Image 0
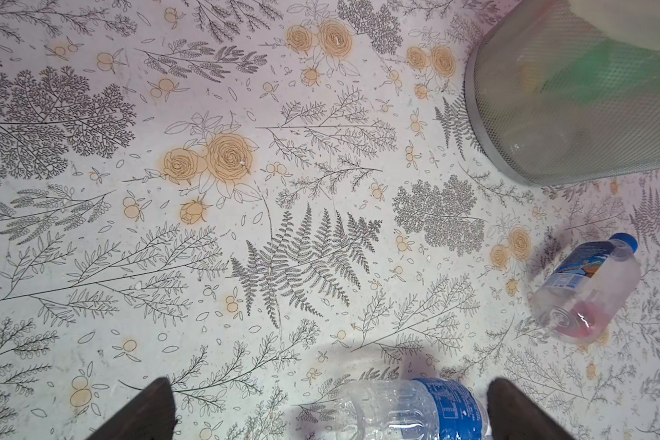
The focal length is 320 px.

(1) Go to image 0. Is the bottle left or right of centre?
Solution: right
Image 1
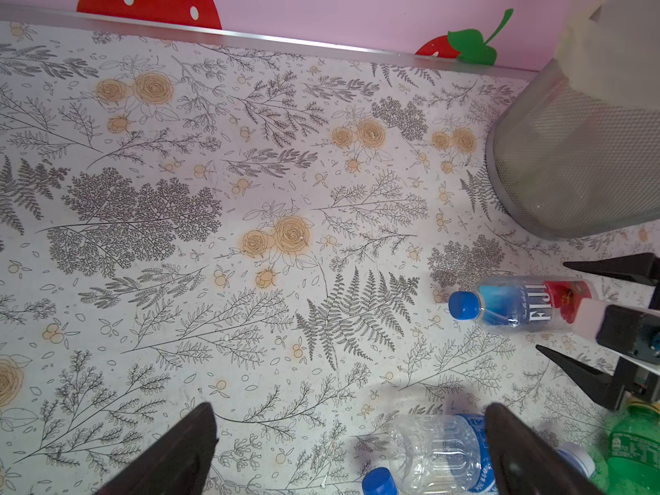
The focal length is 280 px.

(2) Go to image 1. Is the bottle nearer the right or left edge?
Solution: right
